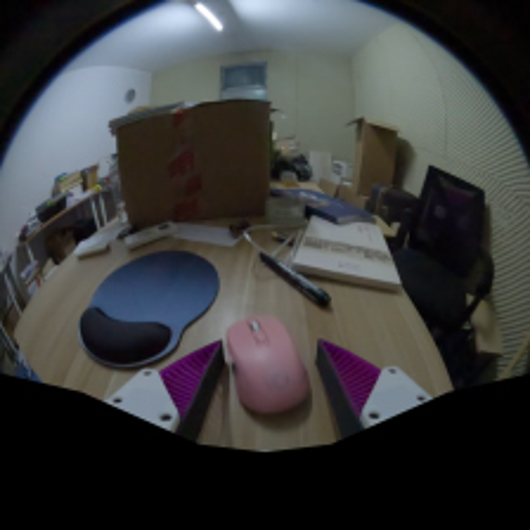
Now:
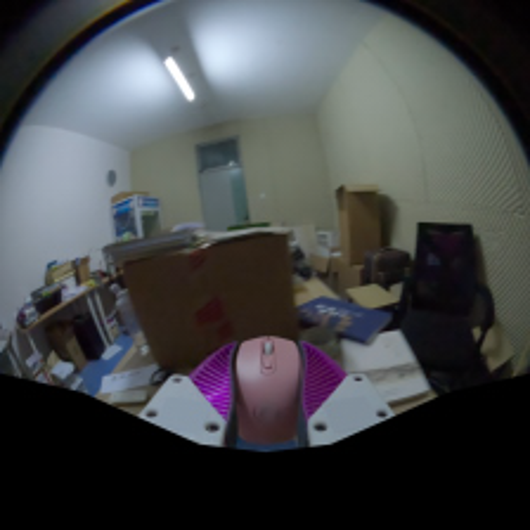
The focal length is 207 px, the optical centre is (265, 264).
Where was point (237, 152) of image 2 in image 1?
[264, 75]
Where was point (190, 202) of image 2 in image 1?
hidden
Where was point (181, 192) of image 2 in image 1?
hidden
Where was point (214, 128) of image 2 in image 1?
[242, 54]
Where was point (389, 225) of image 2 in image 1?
[403, 169]
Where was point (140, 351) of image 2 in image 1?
[121, 219]
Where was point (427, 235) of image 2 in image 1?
[436, 181]
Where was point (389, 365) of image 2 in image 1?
[356, 244]
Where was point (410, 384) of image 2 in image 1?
[377, 268]
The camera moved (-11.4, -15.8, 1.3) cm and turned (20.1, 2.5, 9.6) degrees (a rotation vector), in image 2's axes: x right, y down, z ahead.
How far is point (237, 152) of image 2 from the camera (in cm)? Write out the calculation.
Match in image 1: (264, 75)
Lens distortion: too large to triangulate
Estimated depth: about 342.4 cm
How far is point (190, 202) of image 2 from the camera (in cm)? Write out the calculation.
Match in image 1: hidden, so can't triangulate
Estimated depth: about 356.3 cm
